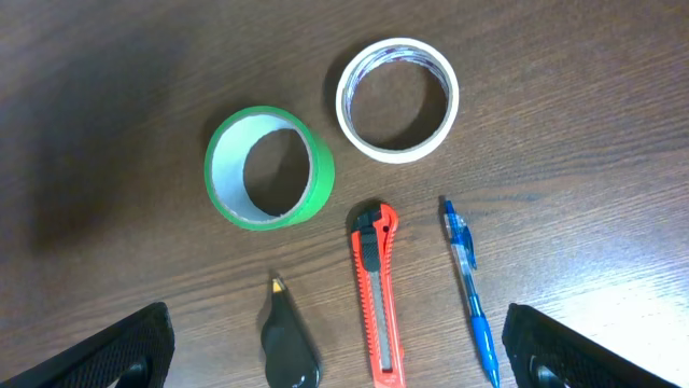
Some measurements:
estimated depth of the spot at [337, 290]	28.9 cm
depth of the spot at [610, 218]	25.0 cm
range to the spot at [663, 36]	24.6 cm
farther one between the spot at [404, 343] and the spot at [152, 113]	the spot at [152, 113]
camera range to the spot at [102, 310]	33.6 cm
measured depth of the spot at [181, 324]	31.8 cm
distance between the spot at [663, 36] and the spot at [610, 218]	13.4 cm
